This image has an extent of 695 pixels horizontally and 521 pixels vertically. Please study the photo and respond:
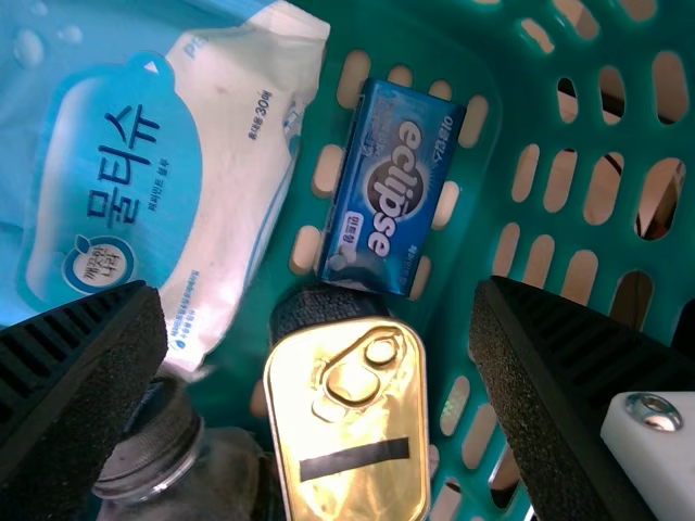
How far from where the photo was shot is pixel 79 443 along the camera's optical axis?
77 mm

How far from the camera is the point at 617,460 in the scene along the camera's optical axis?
6.2 cm

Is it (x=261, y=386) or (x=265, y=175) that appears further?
(x=261, y=386)

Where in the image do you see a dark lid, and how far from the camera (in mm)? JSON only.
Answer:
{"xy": [152, 443], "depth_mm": 139}

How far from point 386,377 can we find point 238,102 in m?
0.102

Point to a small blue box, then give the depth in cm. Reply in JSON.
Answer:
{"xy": [391, 183], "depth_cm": 15.7}

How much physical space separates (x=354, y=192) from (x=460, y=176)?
0.191 ft

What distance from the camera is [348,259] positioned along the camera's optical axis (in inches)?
6.34

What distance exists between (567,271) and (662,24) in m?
0.071

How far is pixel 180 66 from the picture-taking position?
0.113m

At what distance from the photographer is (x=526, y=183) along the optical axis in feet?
0.533

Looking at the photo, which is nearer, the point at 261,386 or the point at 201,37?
the point at 201,37

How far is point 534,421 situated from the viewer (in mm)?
79

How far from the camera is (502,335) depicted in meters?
0.097

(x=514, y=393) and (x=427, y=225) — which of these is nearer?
(x=514, y=393)

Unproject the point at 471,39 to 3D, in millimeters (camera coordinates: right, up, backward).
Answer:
(47, 82, -161)

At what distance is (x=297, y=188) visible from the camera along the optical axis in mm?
174

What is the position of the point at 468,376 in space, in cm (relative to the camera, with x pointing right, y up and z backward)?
(4.8, -4.9, -16.9)

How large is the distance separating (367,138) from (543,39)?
0.068 metres
